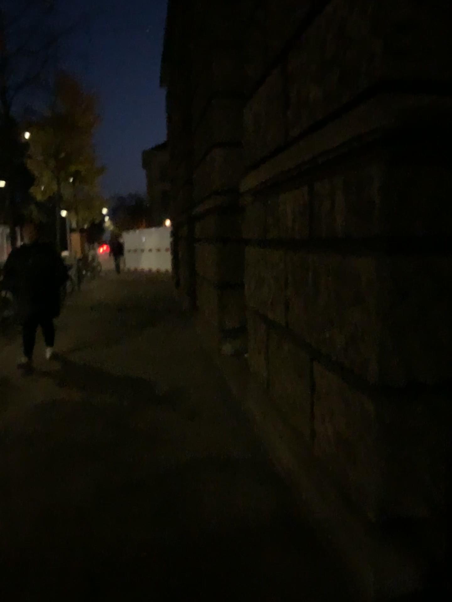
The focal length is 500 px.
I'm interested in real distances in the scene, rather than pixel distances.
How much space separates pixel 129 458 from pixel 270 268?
1.47 metres

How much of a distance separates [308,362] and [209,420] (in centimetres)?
148

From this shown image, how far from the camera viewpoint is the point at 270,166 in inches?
108

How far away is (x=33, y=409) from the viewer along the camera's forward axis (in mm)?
4125

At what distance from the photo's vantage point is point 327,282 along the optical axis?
2.19 metres

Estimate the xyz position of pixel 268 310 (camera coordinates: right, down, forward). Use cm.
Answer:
(28, 10, 324)

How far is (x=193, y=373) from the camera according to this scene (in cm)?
493

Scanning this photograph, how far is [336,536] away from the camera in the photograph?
2.08 metres

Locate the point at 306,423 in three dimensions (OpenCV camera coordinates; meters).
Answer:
(0.41, 0.65, 2.53)

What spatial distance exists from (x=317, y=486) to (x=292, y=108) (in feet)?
6.05

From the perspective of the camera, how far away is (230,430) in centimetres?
351

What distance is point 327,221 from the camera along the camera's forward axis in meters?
2.18

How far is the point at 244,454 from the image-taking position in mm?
3127

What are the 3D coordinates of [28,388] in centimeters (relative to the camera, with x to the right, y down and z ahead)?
(-184, 88, 473)

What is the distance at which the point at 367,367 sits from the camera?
1771 millimetres
